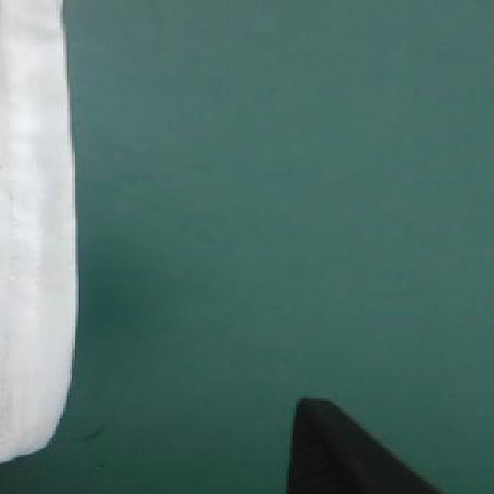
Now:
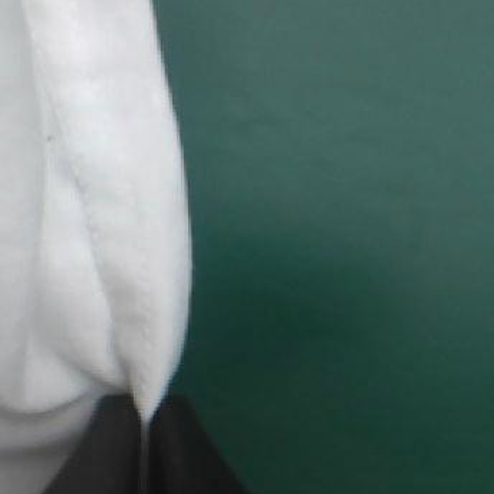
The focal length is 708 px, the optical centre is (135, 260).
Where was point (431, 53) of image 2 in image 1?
[232, 149]
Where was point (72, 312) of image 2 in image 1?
[29, 273]
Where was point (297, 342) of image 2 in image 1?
[159, 309]
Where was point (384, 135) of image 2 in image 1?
[208, 190]
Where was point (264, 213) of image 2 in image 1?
[142, 228]
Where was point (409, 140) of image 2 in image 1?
[221, 194]
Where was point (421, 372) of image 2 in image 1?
[229, 333]
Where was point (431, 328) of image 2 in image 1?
[235, 305]
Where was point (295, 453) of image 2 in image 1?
[155, 381]
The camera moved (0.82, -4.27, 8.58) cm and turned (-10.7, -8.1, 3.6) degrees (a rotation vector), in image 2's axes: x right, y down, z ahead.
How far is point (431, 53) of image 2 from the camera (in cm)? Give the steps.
Match in image 1: (232, 149)
Lens distortion: small
With the camera's turn undone = (232, 149) rotated by (10.7, 8.1, -3.6) degrees = (332, -8)
Shift in x = 332 − 431 = -99 px
Pixels from centre = 332 − 135 = 197 px
Depth = (focal length × move right − pixels from centre × move ahead) / shift = (708 × 0.82 − 197 × 8.58) / (-99) = (580.56 − 1690.26) / (-99) = -1109.7 / (-99) = 11.2 cm
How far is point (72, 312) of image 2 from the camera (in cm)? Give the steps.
Match in image 1: (29, 273)
Lens distortion: small
With the camera's turn undone = (29, 273) rotated by (10.7, 8.1, -3.6) degrees = (126, 144)
Shift in y = 144 − 312 = -168 px
Pixels from centre = 144 − 260 = -116 px
Depth = (focal length × move down − pixels from centre × move ahead) / shift = (708 × (-4.27) − (-116) × 8.58) / (-168) = (-3023.16 − (-995.28)) / (-168) = -2027.88 / (-168) = 12.1 cm
